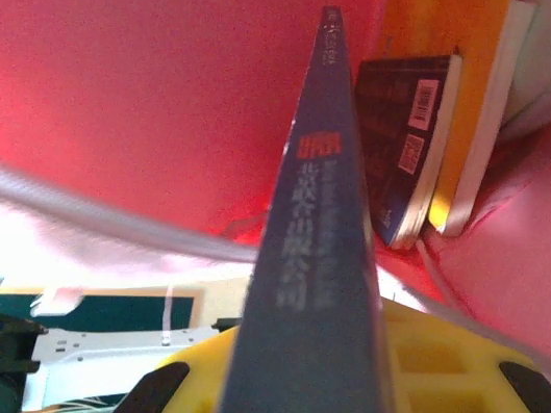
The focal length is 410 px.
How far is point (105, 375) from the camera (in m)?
0.430
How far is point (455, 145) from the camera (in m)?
0.241
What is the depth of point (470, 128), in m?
0.228
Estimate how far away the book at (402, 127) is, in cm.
29.9
